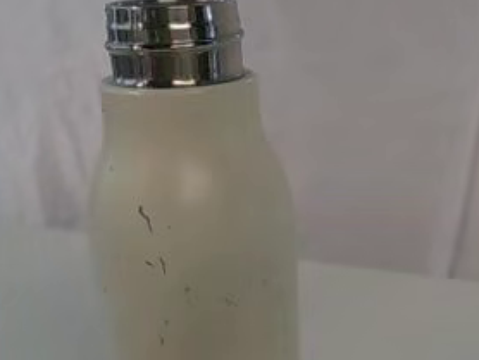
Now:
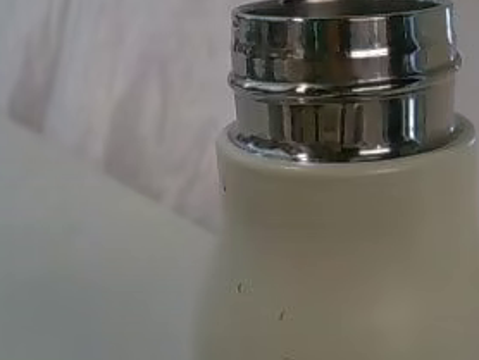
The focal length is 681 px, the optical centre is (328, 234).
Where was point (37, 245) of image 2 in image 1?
out of view
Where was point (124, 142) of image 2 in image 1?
[56, 194]
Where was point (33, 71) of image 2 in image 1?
out of view
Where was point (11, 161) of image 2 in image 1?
out of view
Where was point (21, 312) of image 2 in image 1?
out of view
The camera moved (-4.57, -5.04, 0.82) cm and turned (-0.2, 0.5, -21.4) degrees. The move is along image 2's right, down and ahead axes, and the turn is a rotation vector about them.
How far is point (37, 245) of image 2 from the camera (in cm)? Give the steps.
Same point in image 1: out of view, so can't triangulate
Estimated depth ≈ 48.7 cm
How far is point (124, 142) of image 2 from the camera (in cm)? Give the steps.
Same point in image 1: (56, 194)
Lens distortion: small
Corrected for the turn = (56, 194) rotated by (0.2, -0.5, 21.4) degrees = (83, 94)
Disparity in y = 94 - 142 = -48 px
Pixels from centre = 94 - 234 = -140 px
Depth = (focal length × move down - pixels from centre × move ahead) / disparity = (681 × (-5.04) - (-140) × 0.82) / (-48) = (-3432.24 - (-114.8)) / (-48) = -3317.44 / (-48) = 69.1 cm
